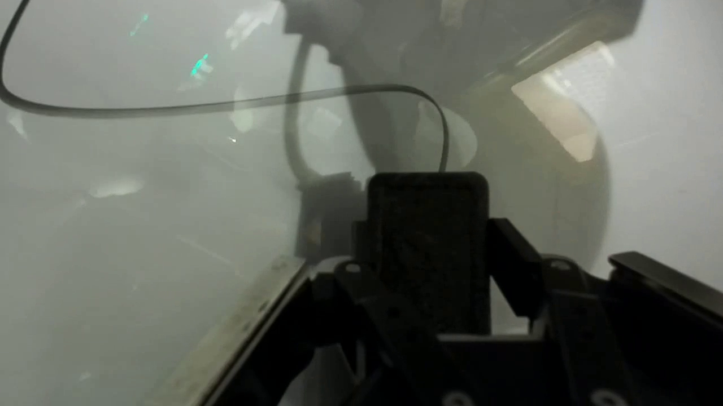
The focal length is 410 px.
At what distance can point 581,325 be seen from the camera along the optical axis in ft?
0.301

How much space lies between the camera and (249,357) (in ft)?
0.284

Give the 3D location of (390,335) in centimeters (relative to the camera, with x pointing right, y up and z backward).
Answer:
(0.6, -2.8, -8.7)

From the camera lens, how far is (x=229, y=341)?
9.0 cm

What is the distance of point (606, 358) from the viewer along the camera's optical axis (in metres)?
0.081

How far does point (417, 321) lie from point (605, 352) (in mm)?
38

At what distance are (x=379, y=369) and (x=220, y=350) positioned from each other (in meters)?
0.034

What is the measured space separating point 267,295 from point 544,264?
8.3cm

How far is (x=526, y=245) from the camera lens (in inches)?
5.55

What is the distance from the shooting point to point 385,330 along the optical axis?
0.089m

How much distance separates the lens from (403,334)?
0.088 metres

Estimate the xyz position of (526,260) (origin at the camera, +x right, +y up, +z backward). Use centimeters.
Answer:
(5.3, -1.8, -13.2)

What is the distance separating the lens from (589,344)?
0.085 metres

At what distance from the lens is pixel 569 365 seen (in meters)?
0.077

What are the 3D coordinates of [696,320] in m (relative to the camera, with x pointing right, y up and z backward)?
(0.081, -0.028, -0.100)

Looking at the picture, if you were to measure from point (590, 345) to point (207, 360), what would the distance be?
3.09 inches
